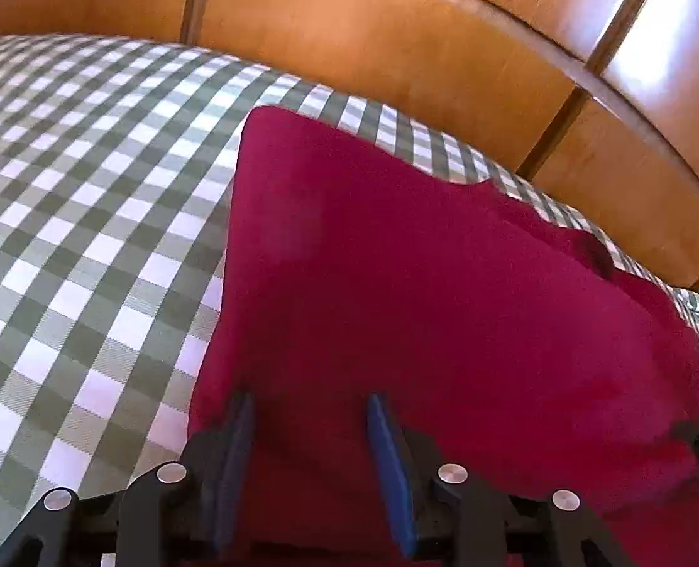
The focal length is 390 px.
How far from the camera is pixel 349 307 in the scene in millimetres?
144

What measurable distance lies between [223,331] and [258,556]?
7.5cm

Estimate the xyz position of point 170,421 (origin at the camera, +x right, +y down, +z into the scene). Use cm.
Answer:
(-5.8, 4.5, 11.1)

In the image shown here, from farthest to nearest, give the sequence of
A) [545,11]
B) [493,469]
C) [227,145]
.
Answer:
[545,11], [227,145], [493,469]

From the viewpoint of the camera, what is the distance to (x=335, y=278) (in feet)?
0.48

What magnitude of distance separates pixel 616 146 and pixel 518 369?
340mm

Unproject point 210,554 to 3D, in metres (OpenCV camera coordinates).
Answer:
(-0.025, 0.052, 0.057)

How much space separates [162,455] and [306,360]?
5.8 cm

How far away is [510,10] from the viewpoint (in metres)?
0.27

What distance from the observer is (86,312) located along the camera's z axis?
0.12 meters

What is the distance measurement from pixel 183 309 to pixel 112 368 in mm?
36

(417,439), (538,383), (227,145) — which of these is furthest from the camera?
(227,145)

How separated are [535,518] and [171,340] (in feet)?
0.42

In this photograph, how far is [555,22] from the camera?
265mm

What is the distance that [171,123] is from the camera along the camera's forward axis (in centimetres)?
20.6

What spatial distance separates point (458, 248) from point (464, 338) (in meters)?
0.04

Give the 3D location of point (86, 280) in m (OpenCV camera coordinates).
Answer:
(-0.103, -0.002, 0.128)

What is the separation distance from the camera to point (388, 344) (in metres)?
0.14

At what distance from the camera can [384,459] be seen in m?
0.09

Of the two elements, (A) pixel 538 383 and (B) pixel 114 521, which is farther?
(A) pixel 538 383

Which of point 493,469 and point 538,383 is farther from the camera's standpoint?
point 538,383

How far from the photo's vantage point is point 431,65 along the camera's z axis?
32.3 cm
